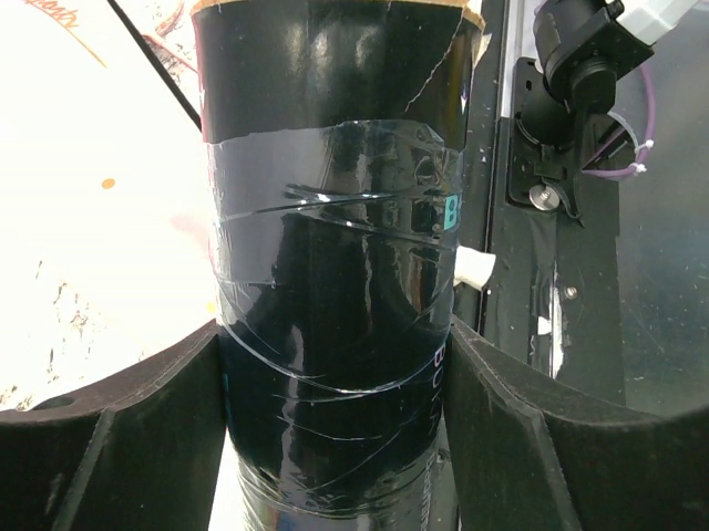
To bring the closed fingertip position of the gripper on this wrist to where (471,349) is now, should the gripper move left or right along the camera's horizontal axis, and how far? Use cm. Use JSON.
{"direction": "right", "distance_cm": 3.6}

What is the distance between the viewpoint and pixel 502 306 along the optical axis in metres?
0.385

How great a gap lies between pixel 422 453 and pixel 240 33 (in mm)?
113

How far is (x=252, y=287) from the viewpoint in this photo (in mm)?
99

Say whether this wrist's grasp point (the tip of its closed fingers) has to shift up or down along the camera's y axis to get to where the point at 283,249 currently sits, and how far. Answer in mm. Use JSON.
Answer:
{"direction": "up", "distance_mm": 23}

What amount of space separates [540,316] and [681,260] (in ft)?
0.534

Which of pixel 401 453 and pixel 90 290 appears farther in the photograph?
pixel 90 290

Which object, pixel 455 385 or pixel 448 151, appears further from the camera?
pixel 455 385

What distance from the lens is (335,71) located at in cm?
8.0

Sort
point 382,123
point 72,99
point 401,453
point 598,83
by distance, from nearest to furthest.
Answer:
point 382,123 → point 401,453 → point 598,83 → point 72,99

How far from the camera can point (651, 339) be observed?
1.247 feet

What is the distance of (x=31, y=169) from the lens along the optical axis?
1.197 ft

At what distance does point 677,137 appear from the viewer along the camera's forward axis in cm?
47.4

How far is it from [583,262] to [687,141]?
0.703ft

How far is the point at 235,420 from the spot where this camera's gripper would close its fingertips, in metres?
0.046

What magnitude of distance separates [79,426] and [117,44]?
0.462m

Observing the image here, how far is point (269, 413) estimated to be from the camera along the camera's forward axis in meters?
0.109

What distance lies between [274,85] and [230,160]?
19 mm

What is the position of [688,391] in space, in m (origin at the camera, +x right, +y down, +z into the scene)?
(0.281, 0.102, 0.364)

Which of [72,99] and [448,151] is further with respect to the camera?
[72,99]

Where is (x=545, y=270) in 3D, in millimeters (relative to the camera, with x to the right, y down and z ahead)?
(174, 0, 400)

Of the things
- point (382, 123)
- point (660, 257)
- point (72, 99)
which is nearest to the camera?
point (382, 123)

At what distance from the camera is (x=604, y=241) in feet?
1.361

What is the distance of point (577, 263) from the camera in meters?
0.404

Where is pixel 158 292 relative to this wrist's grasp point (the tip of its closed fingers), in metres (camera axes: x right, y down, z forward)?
(-0.145, -0.002, 0.181)

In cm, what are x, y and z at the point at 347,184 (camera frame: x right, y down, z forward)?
(-0.2, -1.7, 8.7)
